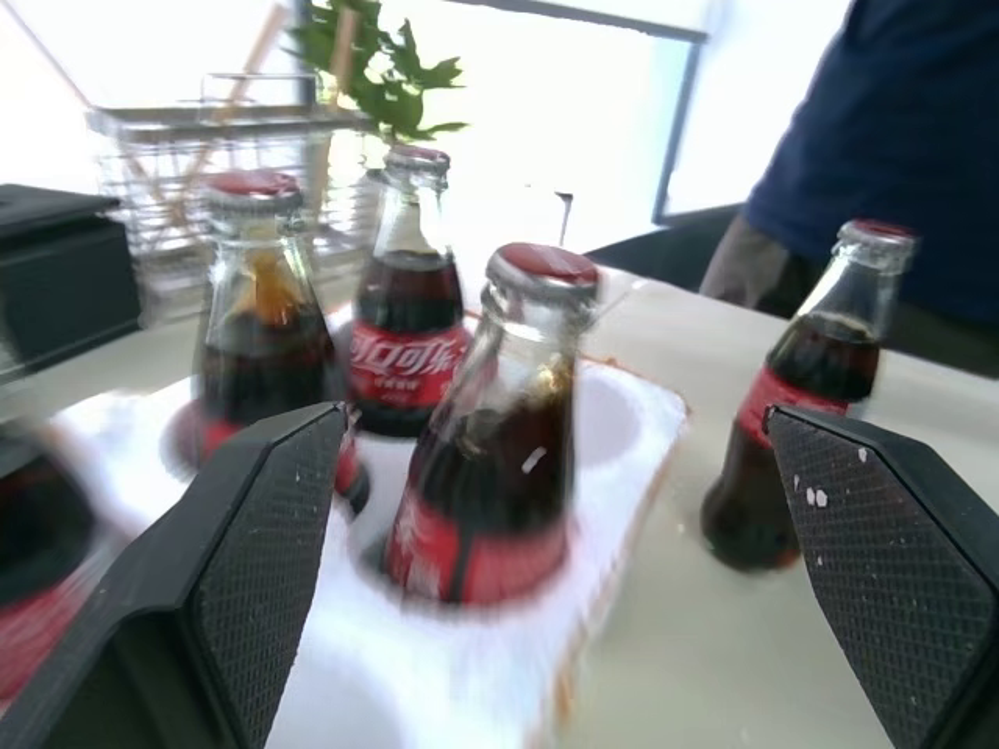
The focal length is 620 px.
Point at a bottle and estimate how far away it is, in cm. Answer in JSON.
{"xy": [820, 367], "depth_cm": 27.5}
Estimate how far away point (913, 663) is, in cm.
6.7
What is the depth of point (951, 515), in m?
0.065
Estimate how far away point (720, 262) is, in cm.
86.8
